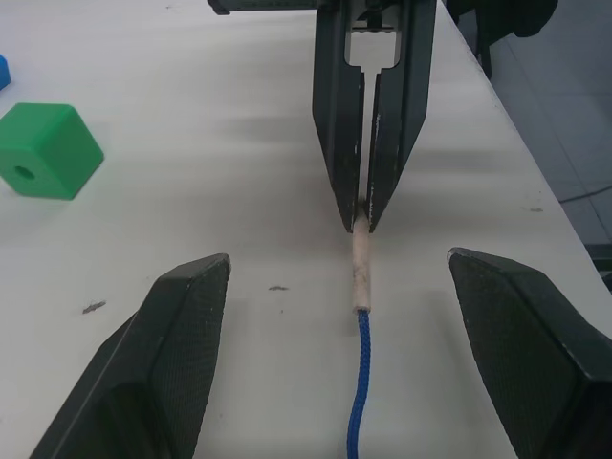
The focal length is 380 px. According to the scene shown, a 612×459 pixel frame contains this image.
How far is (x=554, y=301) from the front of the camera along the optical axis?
67 mm

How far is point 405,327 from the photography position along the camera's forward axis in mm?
114

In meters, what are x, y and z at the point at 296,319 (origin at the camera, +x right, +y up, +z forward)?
(-0.003, -0.029, 0.119)

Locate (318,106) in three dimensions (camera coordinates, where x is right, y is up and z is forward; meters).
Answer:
(0.004, 0.038, 0.117)

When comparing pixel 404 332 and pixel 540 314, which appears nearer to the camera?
pixel 540 314

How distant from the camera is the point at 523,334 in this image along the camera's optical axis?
68 millimetres

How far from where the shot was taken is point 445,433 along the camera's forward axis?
0.094 metres

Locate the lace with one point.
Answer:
(360, 373)

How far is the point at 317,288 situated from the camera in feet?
0.408

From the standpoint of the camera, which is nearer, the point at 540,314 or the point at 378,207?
the point at 540,314

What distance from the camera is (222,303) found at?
9.7cm

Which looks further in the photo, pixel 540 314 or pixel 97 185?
pixel 97 185

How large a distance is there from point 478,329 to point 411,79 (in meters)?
0.070

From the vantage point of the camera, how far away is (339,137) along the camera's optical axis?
0.375 feet

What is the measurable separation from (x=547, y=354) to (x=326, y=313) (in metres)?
0.066

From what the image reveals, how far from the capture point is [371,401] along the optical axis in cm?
10.2

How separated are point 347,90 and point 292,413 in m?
0.093

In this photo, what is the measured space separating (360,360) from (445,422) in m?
0.026
